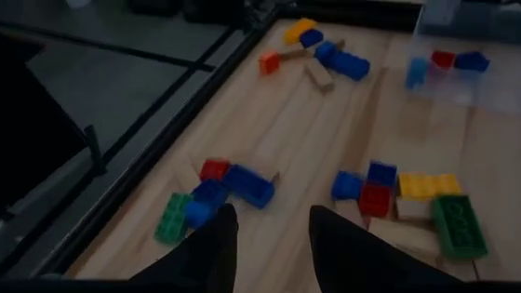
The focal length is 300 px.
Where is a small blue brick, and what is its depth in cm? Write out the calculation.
Location: (347, 184)
Endpoints: (333, 184), (360, 190)
Size in the image = √((360 - 333)² + (190 - 184)²) = 28 px
True size ≈ 3.2 cm
Distance from the camera = focal length · true size / size in the image = 300 · 3.2 / 28 = 34.3 cm
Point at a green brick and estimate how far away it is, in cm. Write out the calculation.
Location: (459, 231)
Endpoints: (451, 195), (466, 258)
Size in the image = √((466 - 451)² + (258 - 195)²) = 65 px
True size ≈ 6.7 cm
Distance from the camera = focal length · true size / size in the image = 300 · 6.7 / 65 = 30.9 cm
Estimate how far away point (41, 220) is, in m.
1.495
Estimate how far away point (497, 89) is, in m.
0.449
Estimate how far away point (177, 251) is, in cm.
7.0
